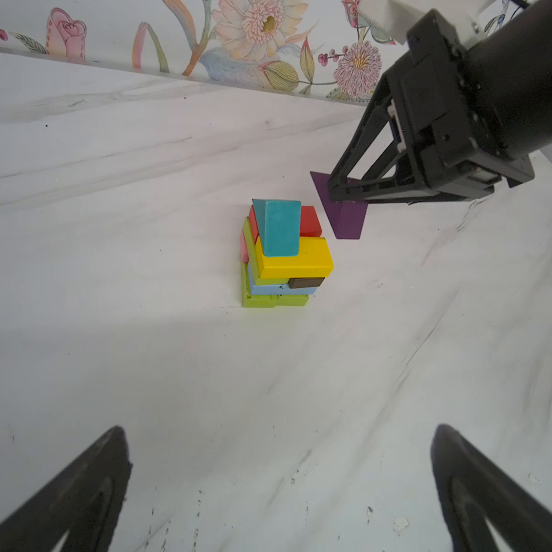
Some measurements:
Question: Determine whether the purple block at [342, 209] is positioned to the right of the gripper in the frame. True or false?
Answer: true

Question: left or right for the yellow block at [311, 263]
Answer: right

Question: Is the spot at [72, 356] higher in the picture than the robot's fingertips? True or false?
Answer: true

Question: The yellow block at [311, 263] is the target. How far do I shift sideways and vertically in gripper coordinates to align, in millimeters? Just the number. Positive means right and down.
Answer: [27, 22]

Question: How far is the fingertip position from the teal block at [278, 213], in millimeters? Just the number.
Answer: 171

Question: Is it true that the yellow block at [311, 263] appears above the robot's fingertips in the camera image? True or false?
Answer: true

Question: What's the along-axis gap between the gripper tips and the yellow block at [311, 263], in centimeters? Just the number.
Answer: 16.6

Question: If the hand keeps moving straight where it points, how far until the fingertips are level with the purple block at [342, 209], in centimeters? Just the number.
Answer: 16.8

